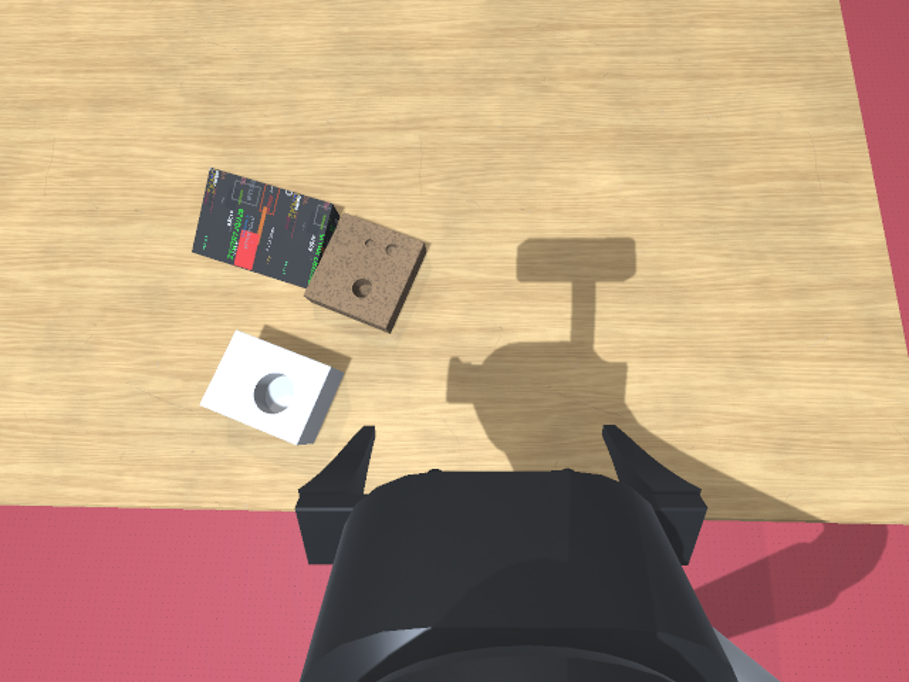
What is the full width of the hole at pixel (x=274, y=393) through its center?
Roughly 1.0 inches.

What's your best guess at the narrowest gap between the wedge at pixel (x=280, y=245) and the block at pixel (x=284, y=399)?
Roughly 1.8 inches.

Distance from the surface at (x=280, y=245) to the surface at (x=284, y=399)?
Roughly 4.5 inches.

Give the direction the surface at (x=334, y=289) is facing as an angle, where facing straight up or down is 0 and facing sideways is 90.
Roughly 0°.

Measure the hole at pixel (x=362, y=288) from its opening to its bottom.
Roughly 0.5 inches.

